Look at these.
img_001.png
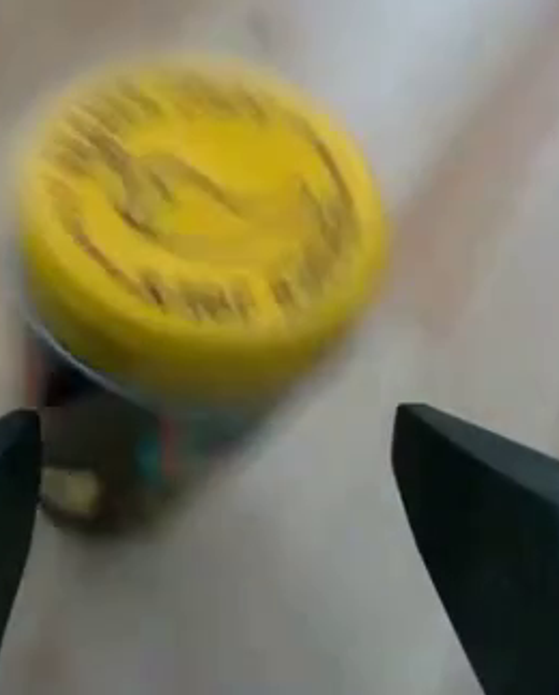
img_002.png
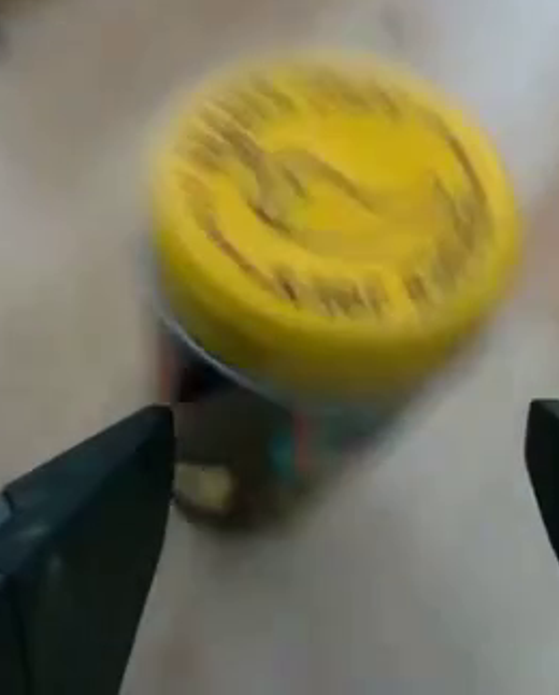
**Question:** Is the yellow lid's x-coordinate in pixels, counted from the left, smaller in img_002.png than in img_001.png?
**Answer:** no

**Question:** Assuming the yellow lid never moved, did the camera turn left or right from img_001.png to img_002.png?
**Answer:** left

